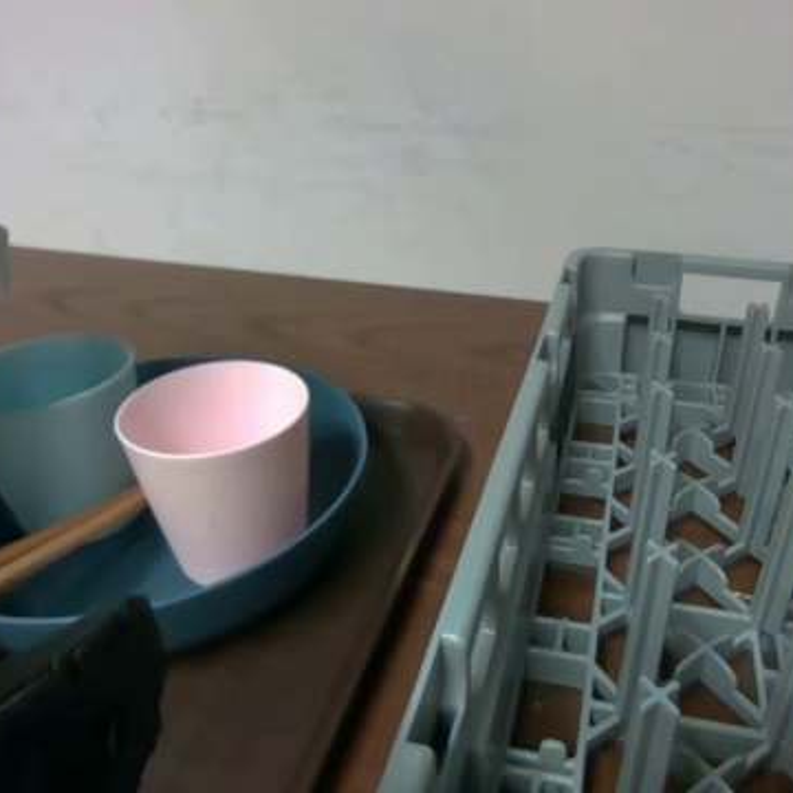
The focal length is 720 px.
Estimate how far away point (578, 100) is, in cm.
54.6
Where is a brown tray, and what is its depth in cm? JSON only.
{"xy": [258, 692], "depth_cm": 28.2}
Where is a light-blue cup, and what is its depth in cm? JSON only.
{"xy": [29, 388], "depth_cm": 33.5}
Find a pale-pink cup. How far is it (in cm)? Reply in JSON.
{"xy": [214, 421], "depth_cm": 32.4}
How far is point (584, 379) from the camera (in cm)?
47.2
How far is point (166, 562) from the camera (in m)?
0.33
